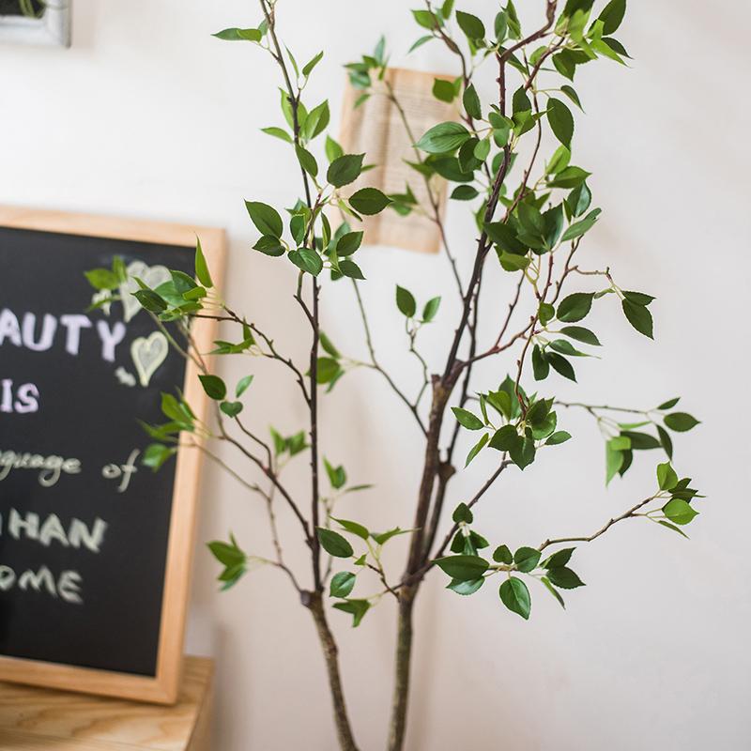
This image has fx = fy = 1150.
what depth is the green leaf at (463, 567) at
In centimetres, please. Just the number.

102.7

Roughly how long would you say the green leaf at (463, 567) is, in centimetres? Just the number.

4.5

